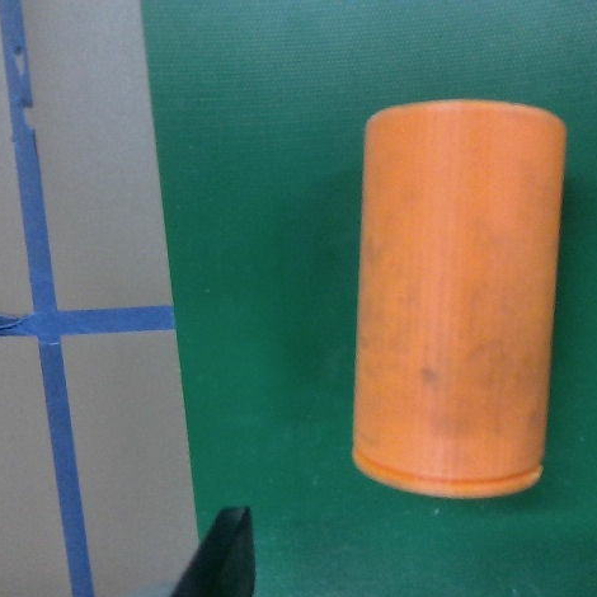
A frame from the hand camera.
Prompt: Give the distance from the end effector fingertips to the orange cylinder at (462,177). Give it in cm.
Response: 9.3 cm.

